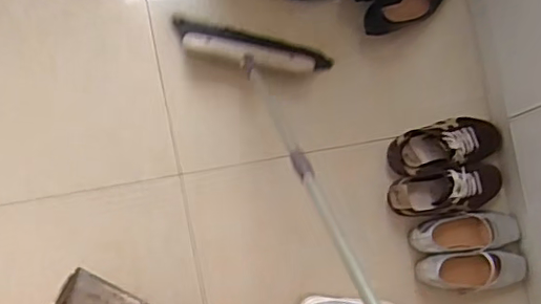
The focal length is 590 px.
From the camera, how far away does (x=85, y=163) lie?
1.16m

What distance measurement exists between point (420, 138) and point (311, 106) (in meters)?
0.23

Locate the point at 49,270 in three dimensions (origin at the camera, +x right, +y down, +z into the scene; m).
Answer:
(-0.416, 0.227, 1.110)

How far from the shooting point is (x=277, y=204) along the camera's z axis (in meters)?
1.22

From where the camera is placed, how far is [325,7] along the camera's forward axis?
1.28 m

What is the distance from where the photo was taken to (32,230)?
3.686ft

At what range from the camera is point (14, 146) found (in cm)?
115.0

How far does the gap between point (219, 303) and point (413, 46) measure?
0.68m

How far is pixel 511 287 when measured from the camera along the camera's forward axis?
4.252ft

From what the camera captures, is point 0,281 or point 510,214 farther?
point 510,214

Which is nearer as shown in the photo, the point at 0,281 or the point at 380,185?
the point at 0,281

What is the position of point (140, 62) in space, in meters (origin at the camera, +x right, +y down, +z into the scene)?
(-0.257, -0.174, 1.204)

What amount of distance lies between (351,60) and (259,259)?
0.46m

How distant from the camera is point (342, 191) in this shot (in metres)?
1.24

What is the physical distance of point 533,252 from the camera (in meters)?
1.24

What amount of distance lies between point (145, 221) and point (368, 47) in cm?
58.9

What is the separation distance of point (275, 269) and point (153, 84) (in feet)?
1.46

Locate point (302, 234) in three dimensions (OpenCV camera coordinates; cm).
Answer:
(6.6, 17.2, 121.4)

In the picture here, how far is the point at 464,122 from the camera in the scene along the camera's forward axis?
126.6 cm

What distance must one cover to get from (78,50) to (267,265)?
1.857ft

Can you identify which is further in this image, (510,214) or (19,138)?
(510,214)
